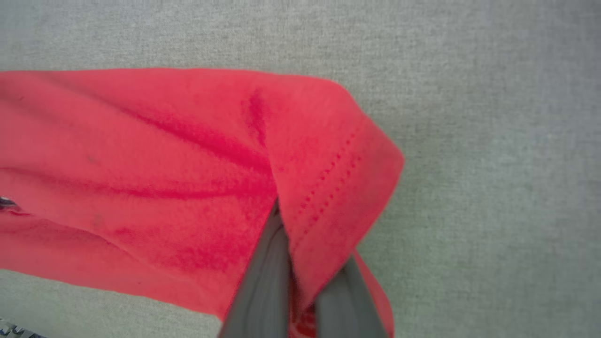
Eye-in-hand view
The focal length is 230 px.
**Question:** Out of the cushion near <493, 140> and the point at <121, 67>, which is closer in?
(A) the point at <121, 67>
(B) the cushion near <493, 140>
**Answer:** B

